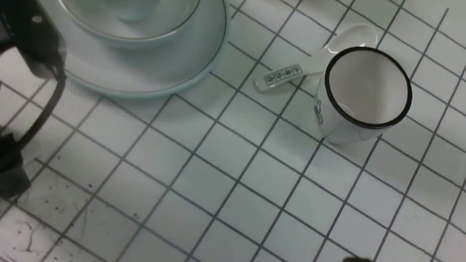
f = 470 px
Grasp planning: width of the cup at pixel (362, 103) in m? Answer in a sentence.
Answer:
It's about 0.086 m across.
depth from camera for the cup at pixel (362, 103)
Report lengths in m. Tell me briefly.
Answer:
Roughly 0.444 m.
Quick check: how far is the plate at pixel (121, 72) from the cup at pixel (362, 103) in m? Tell me briefly.
Answer:
Best guess: 0.226 m.
